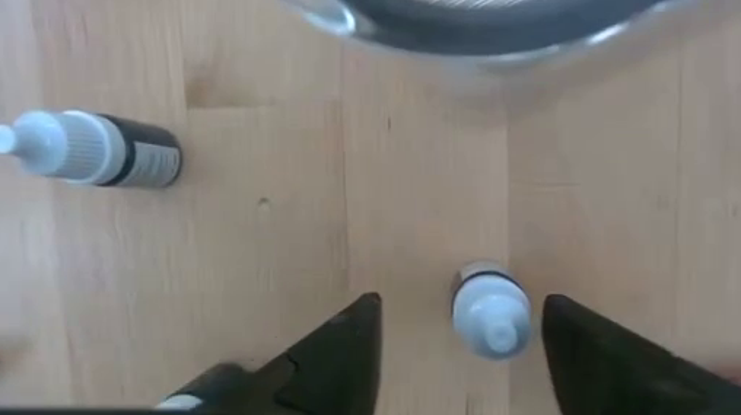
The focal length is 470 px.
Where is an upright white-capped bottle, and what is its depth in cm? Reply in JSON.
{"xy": [492, 312], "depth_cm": 10.1}
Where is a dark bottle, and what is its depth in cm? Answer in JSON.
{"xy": [89, 149], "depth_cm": 10.8}
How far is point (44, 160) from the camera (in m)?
0.101
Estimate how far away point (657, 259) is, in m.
0.130
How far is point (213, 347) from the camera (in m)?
0.142
